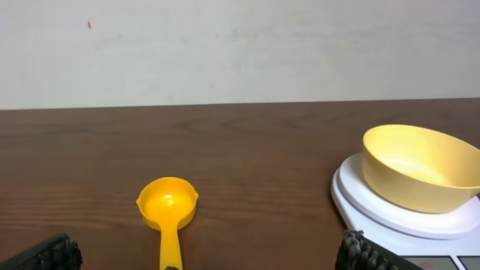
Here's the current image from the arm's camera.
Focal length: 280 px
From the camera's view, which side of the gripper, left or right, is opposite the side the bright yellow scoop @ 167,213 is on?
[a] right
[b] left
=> a
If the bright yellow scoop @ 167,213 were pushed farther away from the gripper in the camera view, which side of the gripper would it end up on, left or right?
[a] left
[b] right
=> a
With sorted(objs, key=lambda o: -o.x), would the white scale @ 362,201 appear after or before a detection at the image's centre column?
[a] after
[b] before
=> b
